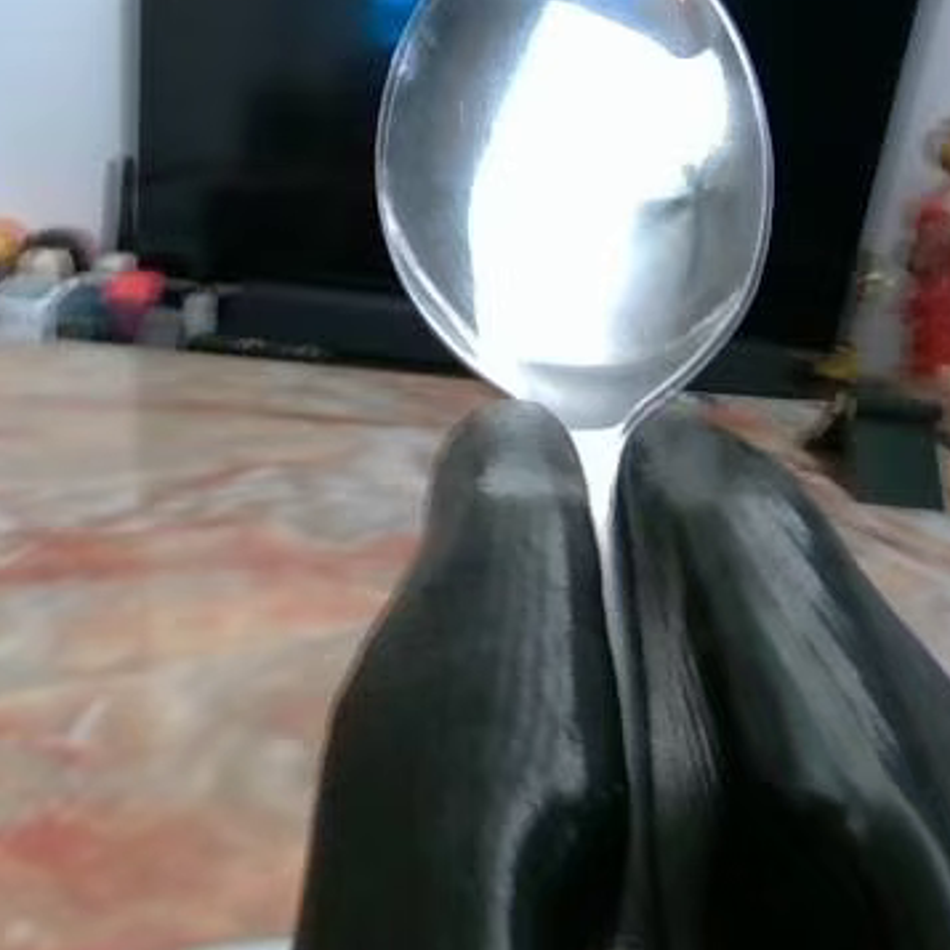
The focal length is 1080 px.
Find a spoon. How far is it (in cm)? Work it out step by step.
Pixel: (578, 150)
Opposite edges: (440, 334), (762, 115)
Size in the image = √((762 − 440)² + (334 − 115)²) = 389 px
True size ≈ 4.2 cm
Distance from the camera = focal length × true size ÷ size in the image = 1080 × 4.2 ÷ 389 = 11.7 cm
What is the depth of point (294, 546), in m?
0.557
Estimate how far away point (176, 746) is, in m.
0.389
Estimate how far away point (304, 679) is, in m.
0.439
